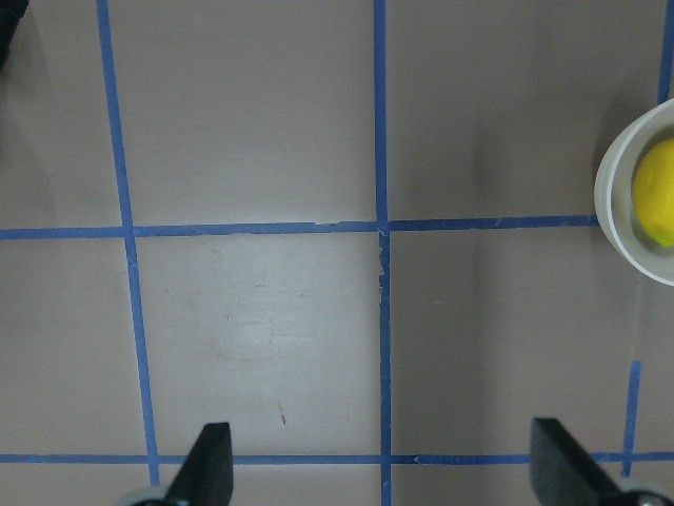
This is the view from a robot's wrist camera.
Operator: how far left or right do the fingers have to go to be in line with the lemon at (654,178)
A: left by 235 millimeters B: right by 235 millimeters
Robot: B
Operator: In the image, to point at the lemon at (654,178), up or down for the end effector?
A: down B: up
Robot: B
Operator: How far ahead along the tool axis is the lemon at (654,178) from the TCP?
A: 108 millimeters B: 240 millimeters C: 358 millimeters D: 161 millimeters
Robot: B
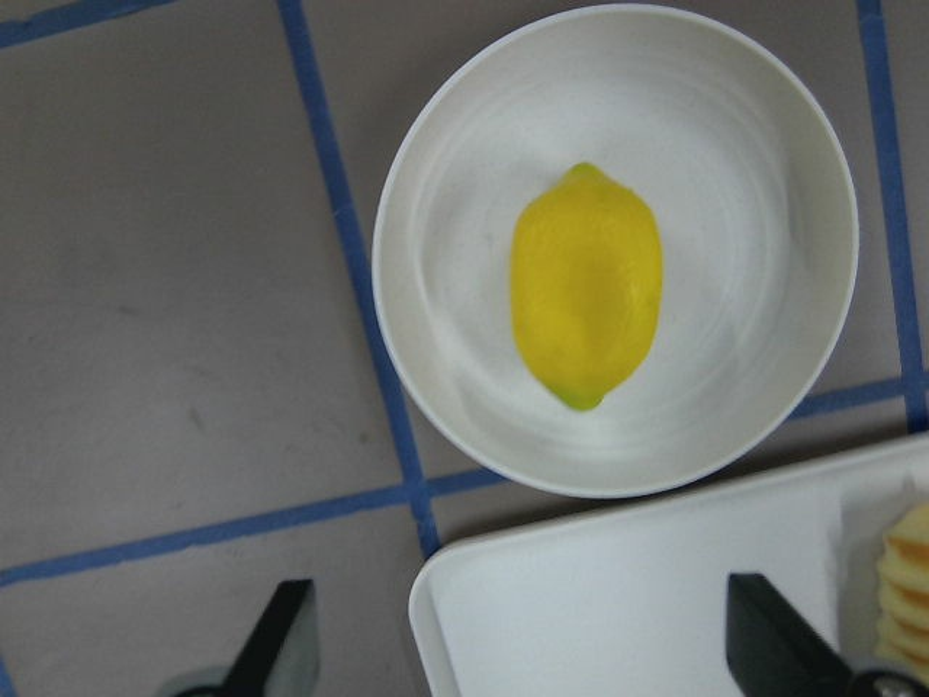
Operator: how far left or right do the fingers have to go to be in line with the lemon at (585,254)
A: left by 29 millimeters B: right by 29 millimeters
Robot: B
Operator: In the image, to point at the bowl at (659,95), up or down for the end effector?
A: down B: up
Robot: B
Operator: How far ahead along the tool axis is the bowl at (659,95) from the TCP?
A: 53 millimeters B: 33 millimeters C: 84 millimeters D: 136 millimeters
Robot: D
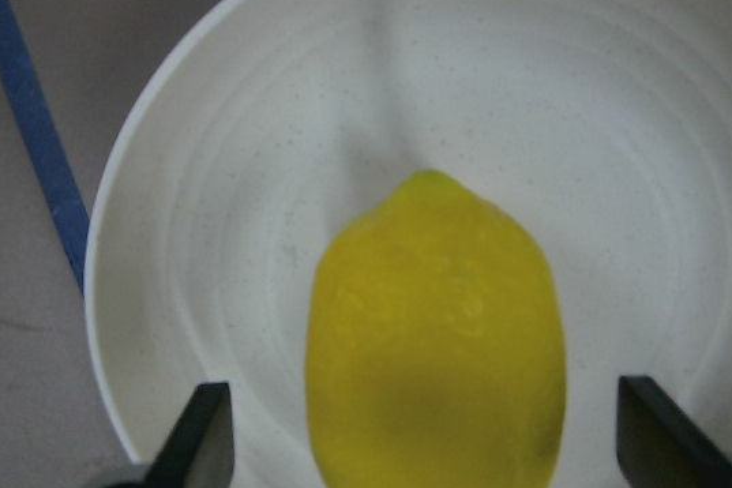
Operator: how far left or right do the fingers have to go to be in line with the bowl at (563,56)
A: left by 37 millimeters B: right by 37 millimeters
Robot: B
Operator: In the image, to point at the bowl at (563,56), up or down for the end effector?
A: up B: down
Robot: A
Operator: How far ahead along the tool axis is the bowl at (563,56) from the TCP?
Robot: 13 millimeters.
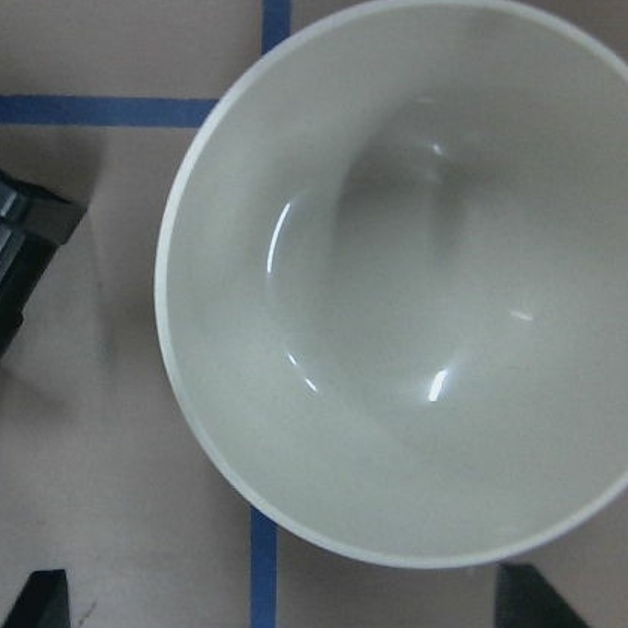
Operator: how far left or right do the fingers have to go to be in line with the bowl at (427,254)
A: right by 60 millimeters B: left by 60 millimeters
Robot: A
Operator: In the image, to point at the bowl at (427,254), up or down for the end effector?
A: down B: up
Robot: B
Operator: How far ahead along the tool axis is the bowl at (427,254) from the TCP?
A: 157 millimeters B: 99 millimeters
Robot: B
